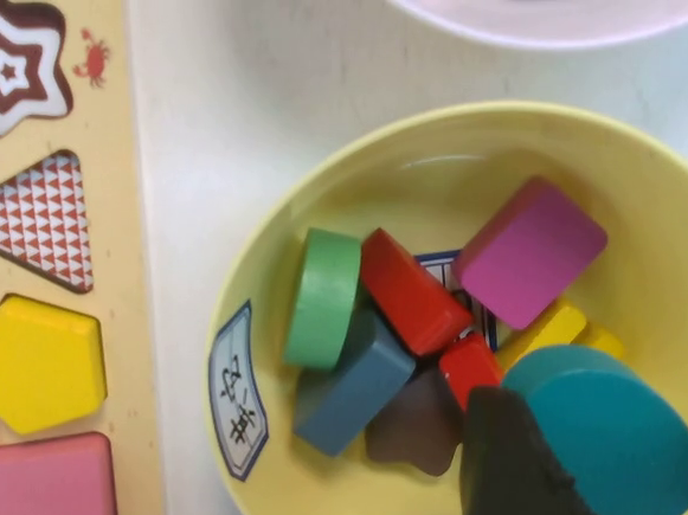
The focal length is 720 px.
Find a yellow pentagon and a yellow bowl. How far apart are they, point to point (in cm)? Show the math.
Yellow pentagon: pixel (36, 358), depth ≈ 18.8 cm
Yellow bowl: pixel (431, 176), depth ≈ 17.6 cm
Gap in the image plane ≈ 11.1 cm
Depth gap = 18.8 − 17.6 = 1.2 cm
Distance = √(gap in the image plane² + depth gap²) = √(11.1² + 1.2²) = 11.2 cm
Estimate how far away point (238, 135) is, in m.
0.18
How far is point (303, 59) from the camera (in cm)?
17.1
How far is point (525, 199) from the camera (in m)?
0.17
